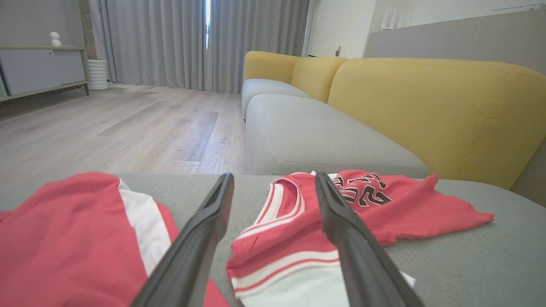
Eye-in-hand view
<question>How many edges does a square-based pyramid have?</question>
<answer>Eight edges</answer>
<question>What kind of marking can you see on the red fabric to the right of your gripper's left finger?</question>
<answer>It has white bands with red stripes, along with dark lettering or graphics outlined in white.</answer>
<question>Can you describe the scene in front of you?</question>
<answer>I'm looking across a living room with a grey and yellow sofa, a light wood floor and long grey curtains at the back. Red and white clothing lies on the grey surface close to me, with the two dark fingers of my gripper in front of it. A low cabinet stands off to the left.</answer>
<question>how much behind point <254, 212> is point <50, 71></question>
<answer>5ft</answer>
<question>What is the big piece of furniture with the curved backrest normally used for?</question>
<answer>It is a sofa, normally used for sitting or lounging on.</answer>
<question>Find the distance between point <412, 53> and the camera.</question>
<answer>4ft</answer>
